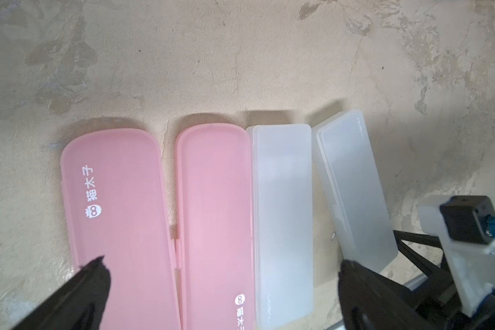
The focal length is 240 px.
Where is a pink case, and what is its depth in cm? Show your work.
Pixel: (214, 147)
Edge pixels: (177, 241), (253, 239)
Span in pixels = sqrt((253 - 177)**2 + (241 - 239)**2) = 76 px
Physical span ~ 7.7 cm
Depth = focal length * physical span / span in pixels = 240 * 7.7 / 76 = 24.3 cm
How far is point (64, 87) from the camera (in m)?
0.19
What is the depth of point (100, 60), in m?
0.20
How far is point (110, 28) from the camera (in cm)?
20.5
